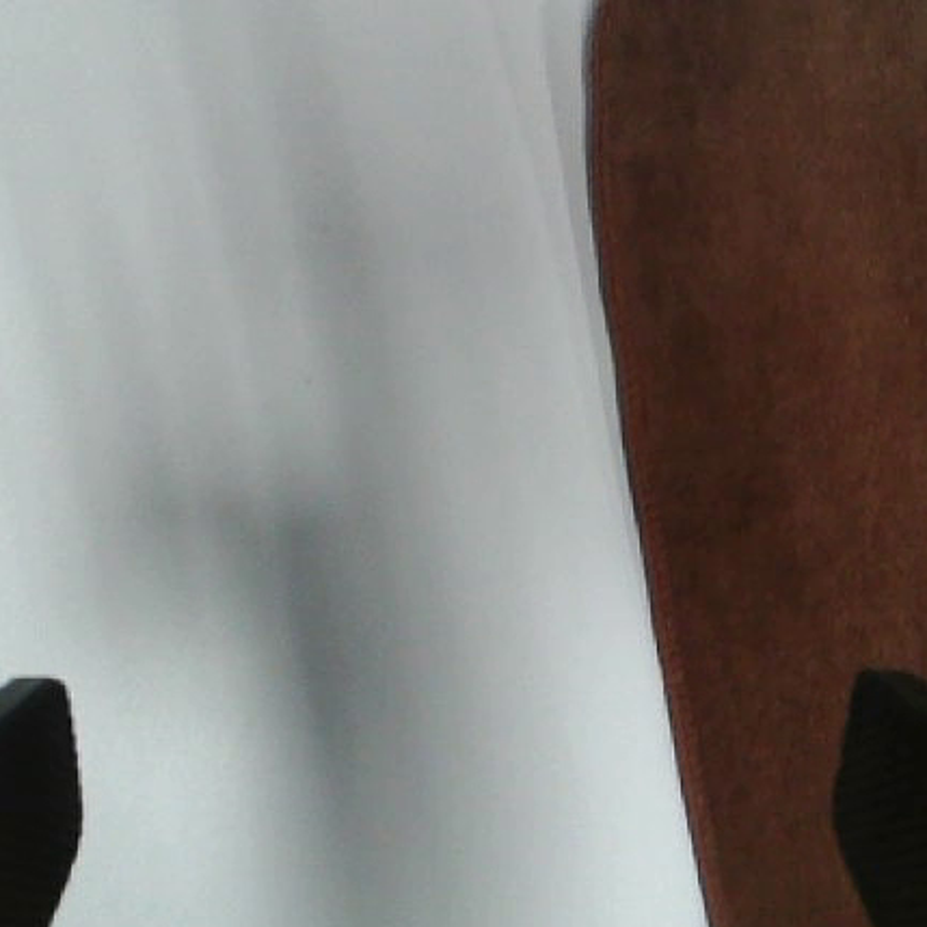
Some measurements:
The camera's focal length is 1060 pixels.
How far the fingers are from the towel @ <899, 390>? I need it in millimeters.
About 160 mm.
